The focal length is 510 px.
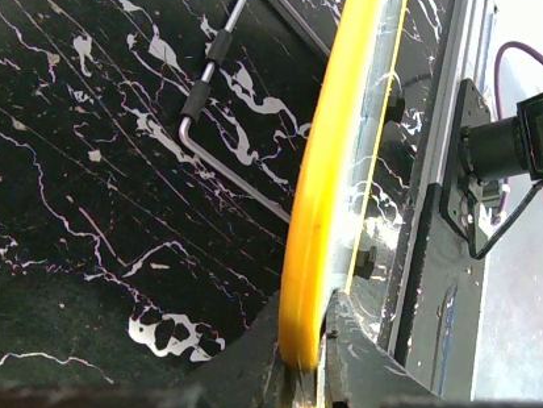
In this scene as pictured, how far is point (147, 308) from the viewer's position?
0.879 feet

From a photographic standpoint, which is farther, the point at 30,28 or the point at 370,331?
the point at 370,331

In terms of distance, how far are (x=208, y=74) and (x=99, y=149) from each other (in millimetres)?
90

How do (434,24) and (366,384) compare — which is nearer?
(366,384)

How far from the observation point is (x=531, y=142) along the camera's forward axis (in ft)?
1.604

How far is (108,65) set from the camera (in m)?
0.280

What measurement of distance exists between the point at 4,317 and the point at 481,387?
461 mm

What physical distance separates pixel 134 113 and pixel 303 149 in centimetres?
13.5

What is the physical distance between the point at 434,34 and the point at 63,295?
0.499 metres

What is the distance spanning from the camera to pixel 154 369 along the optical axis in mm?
263

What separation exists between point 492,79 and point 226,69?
47.8cm

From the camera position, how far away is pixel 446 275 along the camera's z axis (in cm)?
49.2

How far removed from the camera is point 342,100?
0.087m

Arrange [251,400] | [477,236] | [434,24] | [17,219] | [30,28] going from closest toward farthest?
1. [251,400]
2. [17,219]
3. [30,28]
4. [477,236]
5. [434,24]

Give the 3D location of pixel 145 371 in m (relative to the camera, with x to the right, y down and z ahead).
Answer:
(-0.064, 0.085, 0.260)

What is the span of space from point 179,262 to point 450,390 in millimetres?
313

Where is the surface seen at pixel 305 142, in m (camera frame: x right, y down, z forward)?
(0.026, -0.045, 0.382)

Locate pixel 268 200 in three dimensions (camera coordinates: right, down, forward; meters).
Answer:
(-0.001, -0.002, 0.342)

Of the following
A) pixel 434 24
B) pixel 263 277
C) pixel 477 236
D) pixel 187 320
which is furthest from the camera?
pixel 434 24

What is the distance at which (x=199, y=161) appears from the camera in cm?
31.0

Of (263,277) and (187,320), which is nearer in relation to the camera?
(187,320)

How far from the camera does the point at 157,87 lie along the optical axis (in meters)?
0.299

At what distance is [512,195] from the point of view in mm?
660
